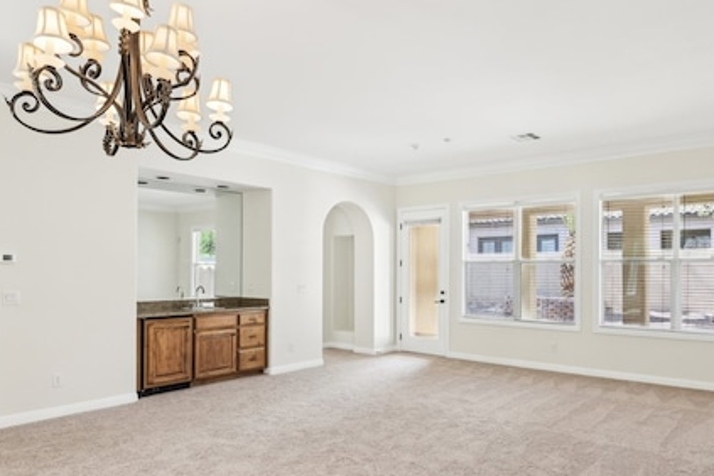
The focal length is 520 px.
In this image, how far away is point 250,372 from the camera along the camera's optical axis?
21.9ft

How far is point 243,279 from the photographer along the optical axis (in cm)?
723

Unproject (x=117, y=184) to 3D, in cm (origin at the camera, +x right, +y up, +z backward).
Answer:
(-237, 51, -538)

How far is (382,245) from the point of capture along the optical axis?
8.49 m

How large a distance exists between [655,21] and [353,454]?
11.5ft

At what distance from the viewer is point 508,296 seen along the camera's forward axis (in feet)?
24.1

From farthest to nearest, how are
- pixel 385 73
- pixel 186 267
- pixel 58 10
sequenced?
pixel 186 267
pixel 385 73
pixel 58 10

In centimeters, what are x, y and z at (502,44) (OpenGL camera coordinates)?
(101, 132, -367)

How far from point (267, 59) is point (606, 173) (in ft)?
14.9

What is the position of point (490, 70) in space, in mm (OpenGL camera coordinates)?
(1046, 1296, -4130)

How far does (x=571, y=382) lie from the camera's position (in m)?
6.02

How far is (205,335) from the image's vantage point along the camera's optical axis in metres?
6.14

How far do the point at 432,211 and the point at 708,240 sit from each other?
3.78 meters

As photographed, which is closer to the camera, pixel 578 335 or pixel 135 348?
pixel 135 348

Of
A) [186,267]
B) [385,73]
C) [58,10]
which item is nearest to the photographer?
[58,10]

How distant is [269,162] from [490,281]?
3.54m

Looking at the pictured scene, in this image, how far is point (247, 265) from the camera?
23.6 ft

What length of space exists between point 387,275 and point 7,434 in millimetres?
5516

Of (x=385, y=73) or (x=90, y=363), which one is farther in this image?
(x=90, y=363)

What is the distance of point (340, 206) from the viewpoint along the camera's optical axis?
8.76 meters

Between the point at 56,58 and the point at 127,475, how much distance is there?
2.54m

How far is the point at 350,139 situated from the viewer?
6.27 meters

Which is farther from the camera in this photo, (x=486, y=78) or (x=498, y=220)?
(x=498, y=220)
